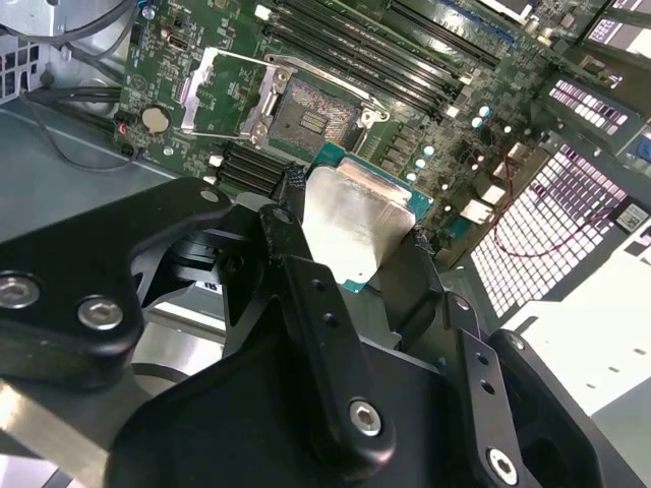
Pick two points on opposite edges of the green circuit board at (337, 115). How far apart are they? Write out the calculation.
Actual size ~ 31.2 cm
Opposite edges: (130, 115), (531, 115)
Apparent size = 531 - 130 = 401 px
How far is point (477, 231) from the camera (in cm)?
34.3
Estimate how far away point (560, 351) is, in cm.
47.9
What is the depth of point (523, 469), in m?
0.07
